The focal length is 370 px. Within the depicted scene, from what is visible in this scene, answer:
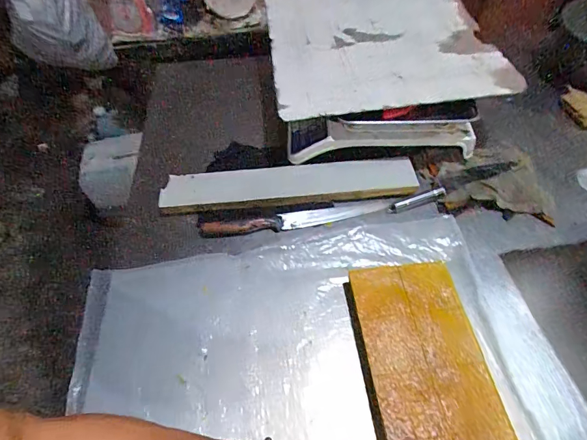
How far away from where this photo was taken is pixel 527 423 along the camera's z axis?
45.7cm

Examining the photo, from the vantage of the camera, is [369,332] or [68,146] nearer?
[369,332]

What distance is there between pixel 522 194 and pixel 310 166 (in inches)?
14.70

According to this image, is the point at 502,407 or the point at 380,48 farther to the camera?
the point at 380,48

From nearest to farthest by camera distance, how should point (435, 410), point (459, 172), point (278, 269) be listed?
1. point (435, 410)
2. point (278, 269)
3. point (459, 172)

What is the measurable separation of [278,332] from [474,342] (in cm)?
26.3

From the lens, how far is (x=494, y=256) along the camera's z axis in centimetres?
59.3

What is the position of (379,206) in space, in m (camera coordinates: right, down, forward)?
(0.150, -0.023, 0.650)

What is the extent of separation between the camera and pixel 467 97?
619 millimetres

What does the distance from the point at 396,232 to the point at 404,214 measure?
41mm

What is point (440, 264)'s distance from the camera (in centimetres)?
54.9

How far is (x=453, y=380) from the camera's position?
459mm

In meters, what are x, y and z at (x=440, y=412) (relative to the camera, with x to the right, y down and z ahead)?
(0.174, 0.228, 0.440)

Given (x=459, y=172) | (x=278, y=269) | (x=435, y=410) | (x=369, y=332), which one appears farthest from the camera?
(x=459, y=172)

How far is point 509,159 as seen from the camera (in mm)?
674

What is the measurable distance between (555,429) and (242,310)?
0.423m

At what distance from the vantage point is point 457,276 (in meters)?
0.560

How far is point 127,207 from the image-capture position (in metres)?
0.615

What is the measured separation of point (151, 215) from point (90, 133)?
0.161 meters

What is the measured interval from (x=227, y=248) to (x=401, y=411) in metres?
0.337

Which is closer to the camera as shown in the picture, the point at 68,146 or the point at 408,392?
the point at 408,392

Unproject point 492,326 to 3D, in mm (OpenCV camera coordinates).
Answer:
(280, 150, 521)

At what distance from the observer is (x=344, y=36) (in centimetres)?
79.8
